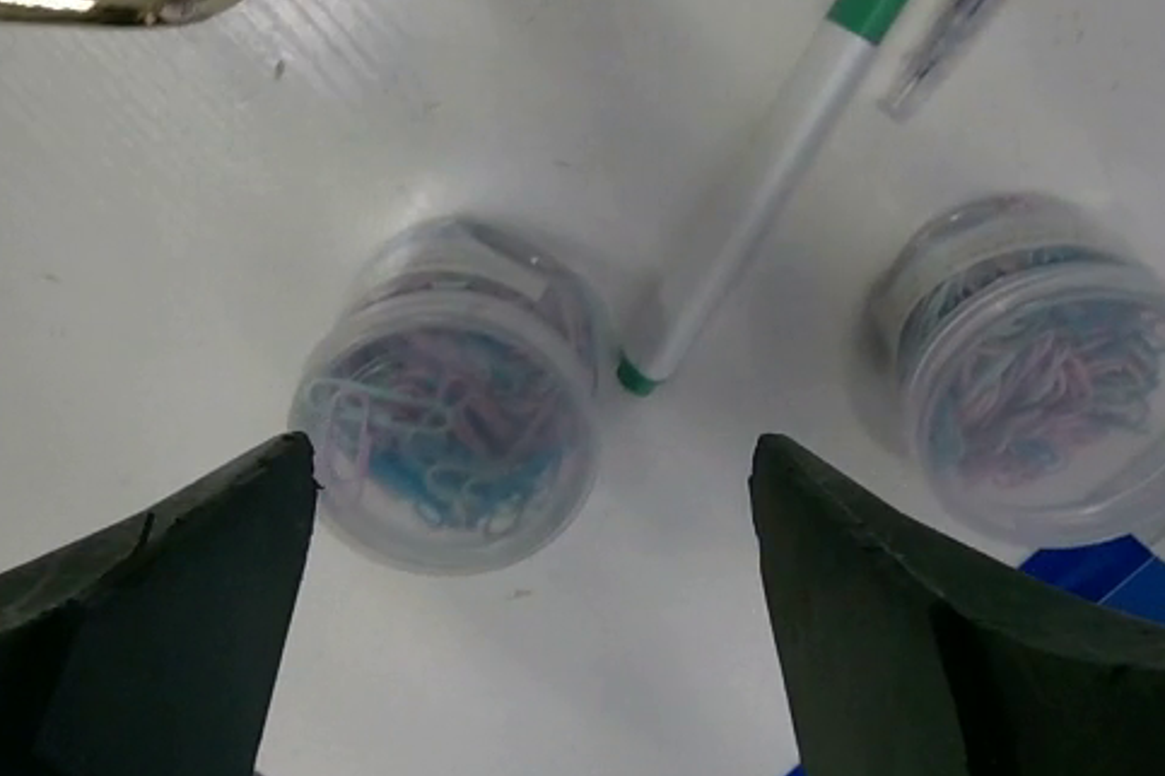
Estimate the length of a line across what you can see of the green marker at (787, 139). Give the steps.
Actual span ≈ 1.4 cm
Opposite edges: (764, 125), (815, 157)
Apparent span = √((815 − 764)² + (157 − 125)²) = 60 px
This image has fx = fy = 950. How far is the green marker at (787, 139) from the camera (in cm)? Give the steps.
Distance from the camera = focal length × actual span / apparent span = 950 × 1.4 / 60 = 22.2 cm
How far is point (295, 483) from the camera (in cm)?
13.9
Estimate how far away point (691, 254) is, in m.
0.219
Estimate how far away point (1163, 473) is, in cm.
19.2
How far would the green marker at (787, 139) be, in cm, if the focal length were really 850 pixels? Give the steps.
Distance from the camera = focal length × actual span / apparent span = 850 × 1.4 / 60 = 19.8 cm
